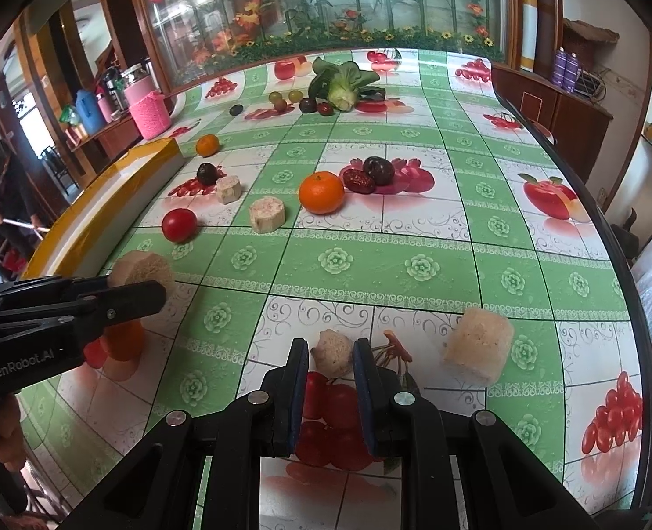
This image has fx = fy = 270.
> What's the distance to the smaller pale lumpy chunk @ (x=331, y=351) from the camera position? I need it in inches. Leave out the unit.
5.2
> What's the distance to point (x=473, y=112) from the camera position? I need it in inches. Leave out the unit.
13.1
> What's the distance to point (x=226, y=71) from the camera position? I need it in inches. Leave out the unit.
40.7
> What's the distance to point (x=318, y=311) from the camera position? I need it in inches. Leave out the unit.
6.2
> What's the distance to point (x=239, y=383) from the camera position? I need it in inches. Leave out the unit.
5.3
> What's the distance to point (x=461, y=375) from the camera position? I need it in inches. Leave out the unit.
4.4
